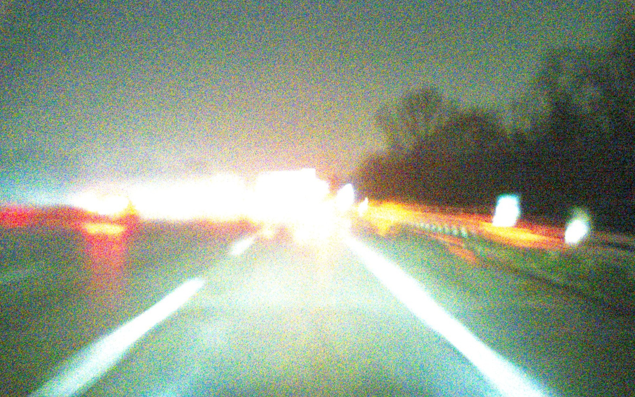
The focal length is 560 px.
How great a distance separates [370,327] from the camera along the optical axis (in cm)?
689

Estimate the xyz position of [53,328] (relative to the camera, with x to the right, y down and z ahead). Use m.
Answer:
(-3.13, 1.47, 6.63)

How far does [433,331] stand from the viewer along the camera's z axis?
668 centimetres

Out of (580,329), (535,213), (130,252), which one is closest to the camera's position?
(580,329)

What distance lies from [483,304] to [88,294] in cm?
621

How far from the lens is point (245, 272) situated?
1183 cm

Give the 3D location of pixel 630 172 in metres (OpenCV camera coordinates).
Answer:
(12.48, -0.98, 22.21)

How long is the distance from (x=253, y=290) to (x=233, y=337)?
323 centimetres

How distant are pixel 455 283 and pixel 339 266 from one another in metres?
3.44

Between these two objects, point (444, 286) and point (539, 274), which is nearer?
point (444, 286)

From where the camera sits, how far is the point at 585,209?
481 inches

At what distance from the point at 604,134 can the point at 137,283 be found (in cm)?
2541

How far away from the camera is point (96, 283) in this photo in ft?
33.2

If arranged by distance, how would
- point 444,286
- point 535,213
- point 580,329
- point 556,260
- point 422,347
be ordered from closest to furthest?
point 422,347, point 580,329, point 444,286, point 556,260, point 535,213

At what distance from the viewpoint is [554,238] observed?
1368cm

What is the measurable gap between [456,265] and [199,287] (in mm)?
6798

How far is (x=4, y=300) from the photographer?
8469 mm

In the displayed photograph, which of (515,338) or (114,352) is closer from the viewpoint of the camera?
(114,352)

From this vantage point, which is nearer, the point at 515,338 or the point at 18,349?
the point at 18,349

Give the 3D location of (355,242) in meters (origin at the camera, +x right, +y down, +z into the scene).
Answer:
(1.39, 1.54, 20.60)

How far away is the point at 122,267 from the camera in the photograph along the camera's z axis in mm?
12716

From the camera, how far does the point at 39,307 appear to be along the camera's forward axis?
7.82 m

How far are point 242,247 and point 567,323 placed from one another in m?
12.3
